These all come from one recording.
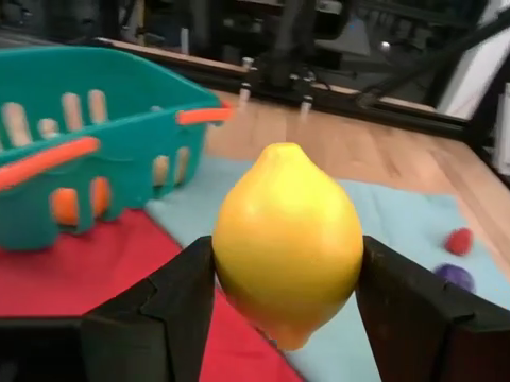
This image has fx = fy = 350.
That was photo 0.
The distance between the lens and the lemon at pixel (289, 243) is 84 millimeters.
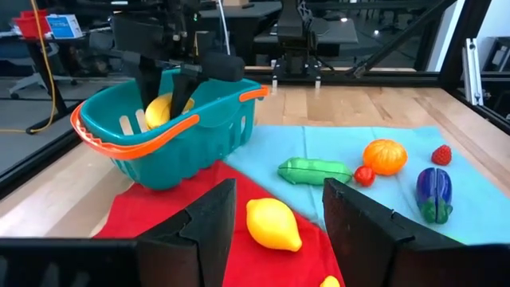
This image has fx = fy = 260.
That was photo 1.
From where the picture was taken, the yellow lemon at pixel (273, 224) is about 229 millimeters away.
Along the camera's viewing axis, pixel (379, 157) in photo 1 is 327 millimeters out.
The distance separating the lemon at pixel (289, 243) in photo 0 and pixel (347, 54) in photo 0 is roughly 839 millimeters.
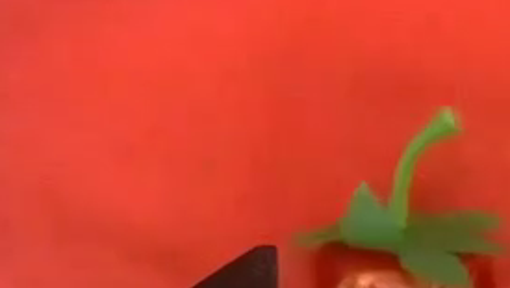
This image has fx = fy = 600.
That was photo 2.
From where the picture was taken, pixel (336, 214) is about 119 millimeters away.
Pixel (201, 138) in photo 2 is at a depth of 126 millimeters.
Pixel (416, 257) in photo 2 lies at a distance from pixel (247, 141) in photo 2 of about 41 millimeters.
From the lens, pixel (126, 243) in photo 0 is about 267 millimeters away.
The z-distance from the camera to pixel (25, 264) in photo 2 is 129 millimeters.
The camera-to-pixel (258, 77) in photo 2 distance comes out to 125 millimeters.
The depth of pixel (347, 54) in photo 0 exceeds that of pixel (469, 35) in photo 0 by 305 millimeters.
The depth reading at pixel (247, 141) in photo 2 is 124 millimeters.
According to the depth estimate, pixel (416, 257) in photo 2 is 109 millimeters from the camera.
